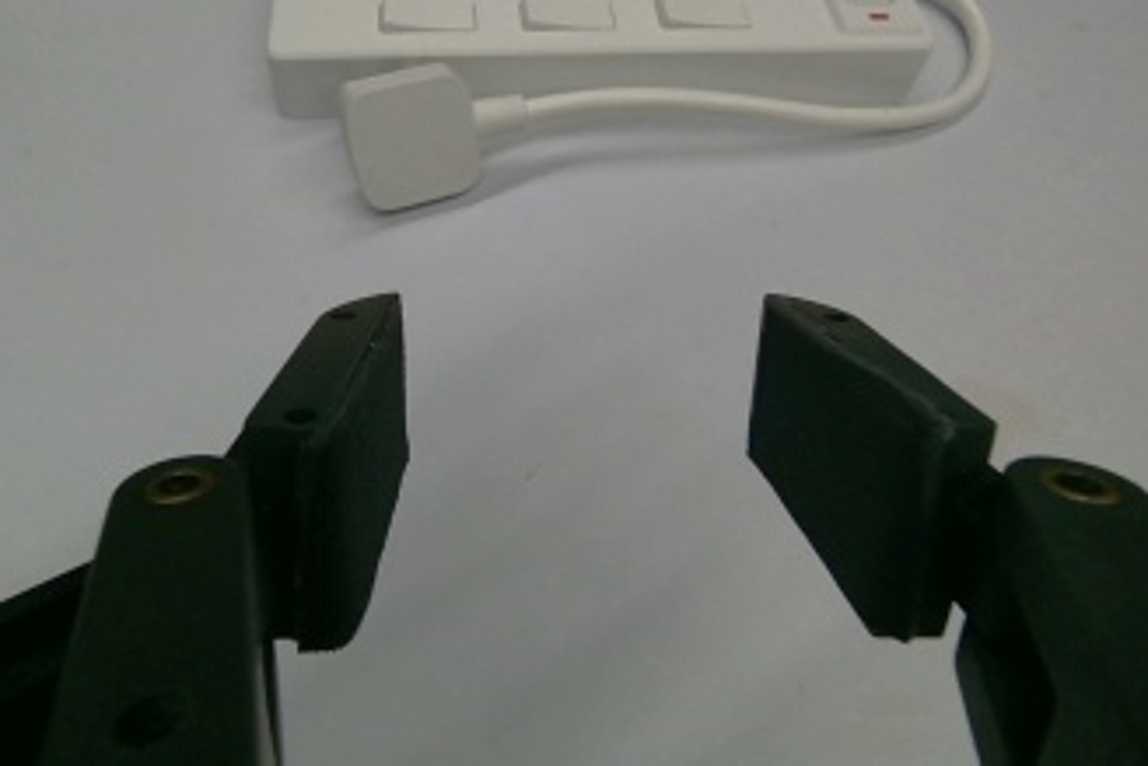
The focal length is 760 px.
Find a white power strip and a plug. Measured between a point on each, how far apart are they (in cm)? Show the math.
White power strip: at (736, 12), depth ≈ 24.4 cm
Plug: at (407, 110), depth ≈ 20.8 cm
Difference in the image plane ≈ 10.9 cm
Depth difference = 24.4 − 20.8 = 3.6 cm
Straight-line distance = √(difference in the image plane² + depth difference²) = √(10.9² + 3.6²) = 11.5 cm
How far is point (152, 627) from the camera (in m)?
0.056
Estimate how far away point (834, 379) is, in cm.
9.1
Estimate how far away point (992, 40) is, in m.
0.285
